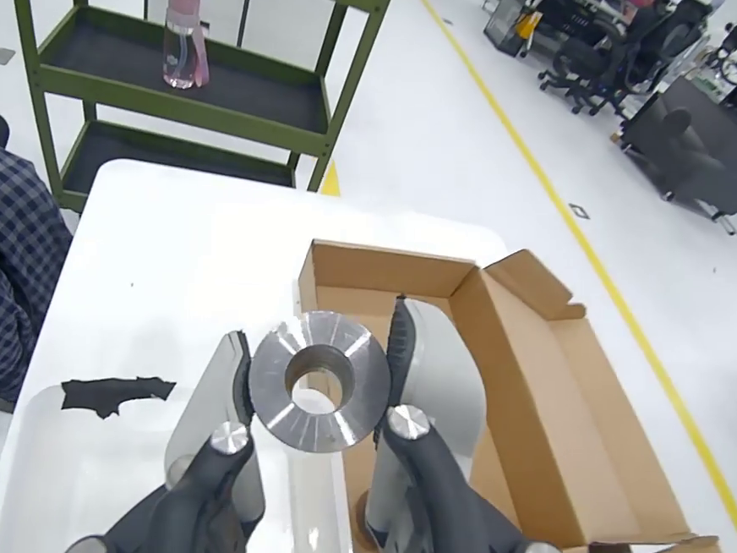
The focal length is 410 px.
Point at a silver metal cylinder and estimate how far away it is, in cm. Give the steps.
Location: (322, 342)
Opposite edges: (319, 311), (319, 451)
Size in the image = 451 - 311 = 140 px
Real size ≈ 4.0 cm
Depth = focal length × real size / size in the image = 410 × 4.0 / 140 = 11.7 cm
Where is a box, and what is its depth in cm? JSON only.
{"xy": [566, 460], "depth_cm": 37.8}
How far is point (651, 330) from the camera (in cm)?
167.1
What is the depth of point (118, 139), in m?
1.136
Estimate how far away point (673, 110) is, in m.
2.533
